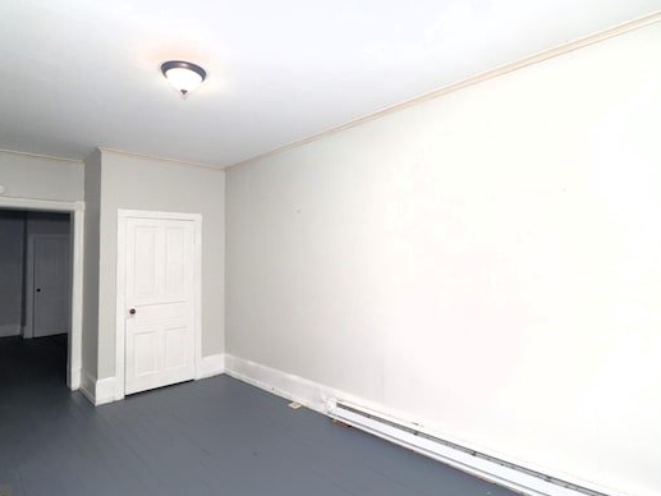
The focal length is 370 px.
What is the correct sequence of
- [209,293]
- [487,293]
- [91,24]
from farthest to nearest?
[209,293]
[487,293]
[91,24]

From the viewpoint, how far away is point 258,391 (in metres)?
4.20

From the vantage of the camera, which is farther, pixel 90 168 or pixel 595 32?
pixel 90 168

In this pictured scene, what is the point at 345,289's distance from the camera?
342cm

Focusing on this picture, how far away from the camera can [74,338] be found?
171 inches

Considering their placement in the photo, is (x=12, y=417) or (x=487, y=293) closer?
(x=487, y=293)

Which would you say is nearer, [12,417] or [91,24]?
[91,24]

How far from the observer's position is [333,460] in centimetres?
279

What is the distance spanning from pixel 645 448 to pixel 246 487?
7.61ft

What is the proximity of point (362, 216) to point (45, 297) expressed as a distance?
24.3 ft

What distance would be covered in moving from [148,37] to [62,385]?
4329mm

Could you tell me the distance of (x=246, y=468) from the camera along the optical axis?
2.71 meters

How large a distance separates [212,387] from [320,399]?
1.46 metres

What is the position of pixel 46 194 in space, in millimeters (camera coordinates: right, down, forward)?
(-3209, -603, 4227)

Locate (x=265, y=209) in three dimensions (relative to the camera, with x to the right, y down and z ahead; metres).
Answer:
(-0.75, -0.45, 4.32)

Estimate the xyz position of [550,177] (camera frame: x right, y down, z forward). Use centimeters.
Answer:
(133, -43, 224)

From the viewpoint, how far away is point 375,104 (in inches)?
117

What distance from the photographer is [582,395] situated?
214 centimetres

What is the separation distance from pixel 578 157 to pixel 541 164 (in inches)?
7.7

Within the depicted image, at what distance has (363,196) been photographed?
129 inches

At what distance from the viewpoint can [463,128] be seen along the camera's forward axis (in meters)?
2.62

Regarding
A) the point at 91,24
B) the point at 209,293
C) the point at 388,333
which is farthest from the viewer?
the point at 209,293

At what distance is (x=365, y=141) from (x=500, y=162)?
3.99ft
